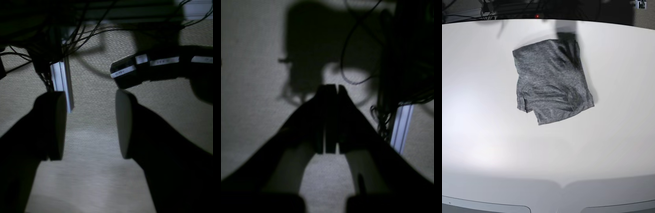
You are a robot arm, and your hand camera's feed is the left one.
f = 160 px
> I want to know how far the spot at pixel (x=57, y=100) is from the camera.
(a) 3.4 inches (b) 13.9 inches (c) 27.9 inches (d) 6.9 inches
a
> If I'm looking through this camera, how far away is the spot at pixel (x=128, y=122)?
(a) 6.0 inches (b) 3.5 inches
b
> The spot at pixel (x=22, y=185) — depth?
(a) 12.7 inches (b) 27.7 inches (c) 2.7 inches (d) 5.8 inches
c
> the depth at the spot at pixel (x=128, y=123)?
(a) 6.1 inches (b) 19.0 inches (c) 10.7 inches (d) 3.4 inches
d
